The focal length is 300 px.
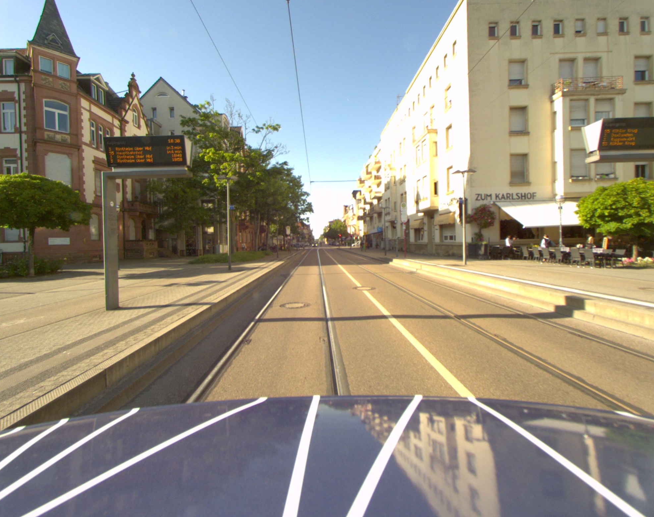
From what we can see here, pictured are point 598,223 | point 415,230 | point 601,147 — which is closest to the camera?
point 601,147

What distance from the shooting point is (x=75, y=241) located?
22513 mm

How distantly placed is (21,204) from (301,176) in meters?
48.1

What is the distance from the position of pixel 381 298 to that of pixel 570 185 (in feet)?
64.6

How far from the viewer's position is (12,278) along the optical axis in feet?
48.4

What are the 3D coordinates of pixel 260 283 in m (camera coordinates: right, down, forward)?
(-2.50, 0.91, 11.28)

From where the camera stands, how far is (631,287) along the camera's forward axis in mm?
8721

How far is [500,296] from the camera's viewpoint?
26.7 feet

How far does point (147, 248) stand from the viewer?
28.4 metres

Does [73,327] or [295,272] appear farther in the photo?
[295,272]

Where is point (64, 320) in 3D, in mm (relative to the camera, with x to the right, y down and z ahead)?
(-5402, 1256, 6057)

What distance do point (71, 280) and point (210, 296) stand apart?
11.0 m

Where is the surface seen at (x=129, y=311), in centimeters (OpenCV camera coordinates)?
(-441, 117, 661)

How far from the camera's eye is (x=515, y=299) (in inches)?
299

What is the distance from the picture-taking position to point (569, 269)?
14097mm

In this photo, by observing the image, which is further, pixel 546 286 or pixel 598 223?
pixel 598 223

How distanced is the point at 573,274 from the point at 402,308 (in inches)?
343

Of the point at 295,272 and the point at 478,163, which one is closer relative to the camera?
the point at 295,272

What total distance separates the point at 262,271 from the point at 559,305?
10940mm

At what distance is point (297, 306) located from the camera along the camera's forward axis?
26.1 feet

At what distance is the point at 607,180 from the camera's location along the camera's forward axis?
67.0ft

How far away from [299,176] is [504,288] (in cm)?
5420

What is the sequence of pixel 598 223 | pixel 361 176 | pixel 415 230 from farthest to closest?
1. pixel 361 176
2. pixel 415 230
3. pixel 598 223
